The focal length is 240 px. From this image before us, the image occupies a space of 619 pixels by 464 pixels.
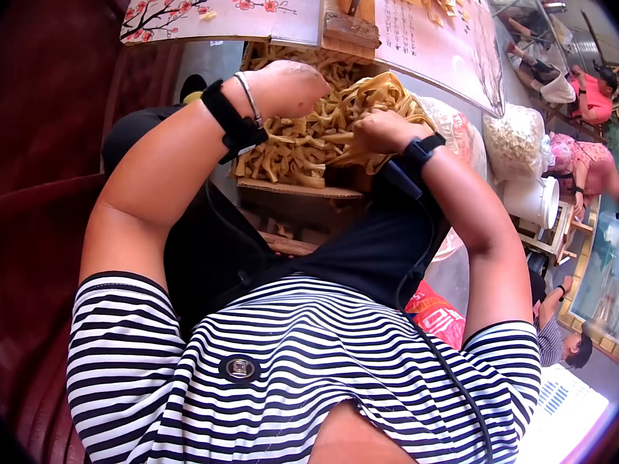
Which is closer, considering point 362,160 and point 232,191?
point 362,160

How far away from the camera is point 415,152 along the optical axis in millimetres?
296

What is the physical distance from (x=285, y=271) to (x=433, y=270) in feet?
3.28

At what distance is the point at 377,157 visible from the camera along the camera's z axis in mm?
450

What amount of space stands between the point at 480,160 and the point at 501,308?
0.55 m

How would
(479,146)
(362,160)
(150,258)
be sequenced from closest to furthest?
(150,258) < (362,160) < (479,146)

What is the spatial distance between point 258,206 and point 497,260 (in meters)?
0.62

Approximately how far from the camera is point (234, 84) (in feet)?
0.62

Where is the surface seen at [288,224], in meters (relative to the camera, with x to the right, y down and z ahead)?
(-0.065, -0.023, 0.724)

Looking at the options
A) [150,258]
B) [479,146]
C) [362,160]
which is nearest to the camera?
[150,258]

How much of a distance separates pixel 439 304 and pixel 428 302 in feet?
0.10

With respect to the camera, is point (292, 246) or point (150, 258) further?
point (292, 246)

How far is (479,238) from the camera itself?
247 mm

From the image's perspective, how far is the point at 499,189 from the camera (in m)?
1.10

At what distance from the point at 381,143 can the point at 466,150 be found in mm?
306

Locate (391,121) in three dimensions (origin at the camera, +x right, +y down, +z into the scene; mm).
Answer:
(132, -174, 331)

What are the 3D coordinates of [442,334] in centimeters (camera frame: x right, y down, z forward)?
(31.2, 24.7, 46.0)

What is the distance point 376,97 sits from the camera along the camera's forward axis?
0.42 meters

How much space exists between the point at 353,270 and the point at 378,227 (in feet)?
0.31

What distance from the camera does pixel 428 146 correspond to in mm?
287

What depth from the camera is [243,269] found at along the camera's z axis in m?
0.33

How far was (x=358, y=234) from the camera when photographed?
0.41 metres

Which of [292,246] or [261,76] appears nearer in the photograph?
[261,76]
